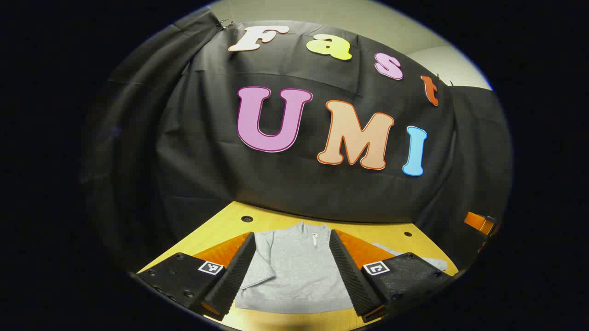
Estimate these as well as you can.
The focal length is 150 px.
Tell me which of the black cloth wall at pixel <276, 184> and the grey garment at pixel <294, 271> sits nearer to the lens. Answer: The grey garment
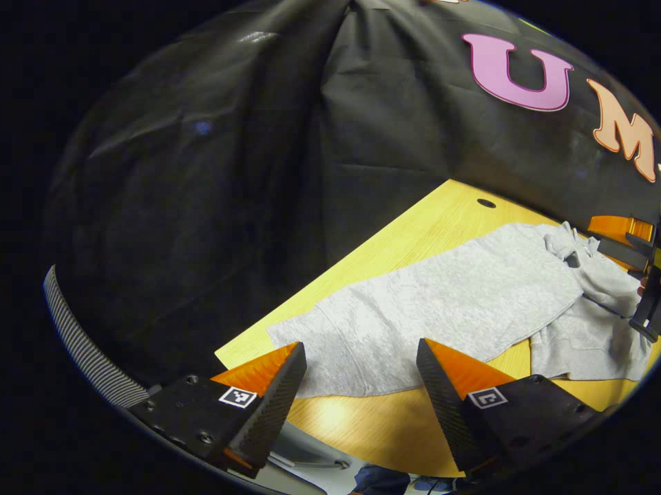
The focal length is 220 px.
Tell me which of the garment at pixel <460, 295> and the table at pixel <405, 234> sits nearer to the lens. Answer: The garment
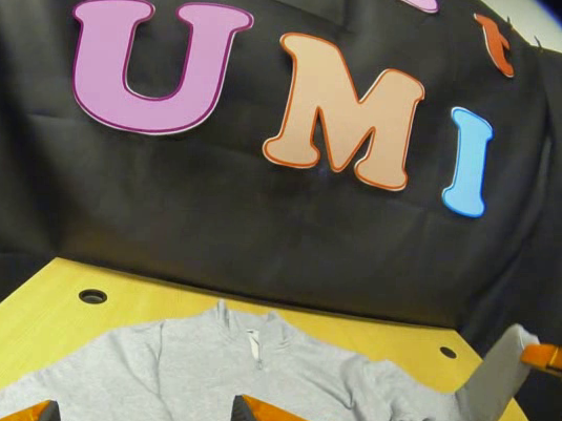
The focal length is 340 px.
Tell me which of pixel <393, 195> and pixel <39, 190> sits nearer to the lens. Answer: Pixel <39, 190>
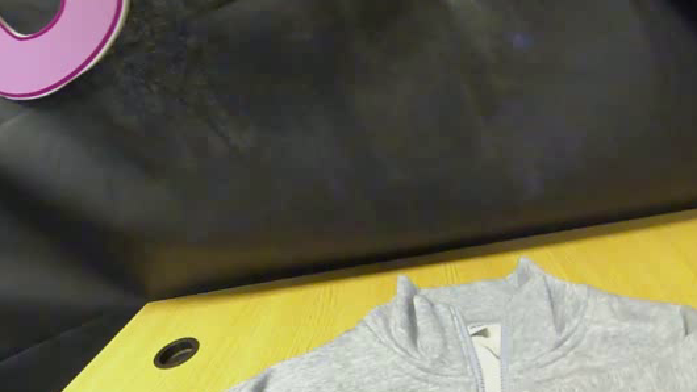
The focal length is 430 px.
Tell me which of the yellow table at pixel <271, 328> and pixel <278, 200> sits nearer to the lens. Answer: The yellow table at pixel <271, 328>
